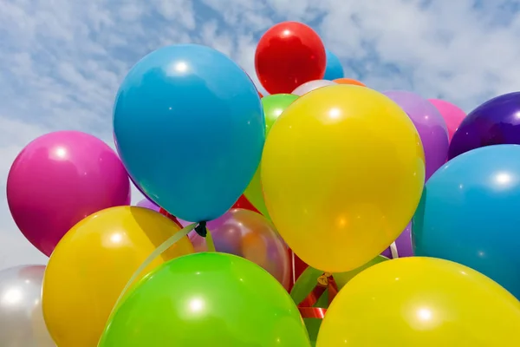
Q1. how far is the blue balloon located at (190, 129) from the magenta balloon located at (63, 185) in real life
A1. The distance is about 38.3 centimetres.

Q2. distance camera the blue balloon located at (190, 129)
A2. Around 101.0 centimetres.

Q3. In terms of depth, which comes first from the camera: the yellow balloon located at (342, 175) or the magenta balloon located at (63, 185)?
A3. The yellow balloon, by the look of it.

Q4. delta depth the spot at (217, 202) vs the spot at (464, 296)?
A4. Roughly 23.9 centimetres.

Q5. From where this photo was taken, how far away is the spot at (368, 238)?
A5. Close to 99.5 centimetres.

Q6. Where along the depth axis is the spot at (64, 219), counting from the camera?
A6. Estimated at 126.1 centimetres.

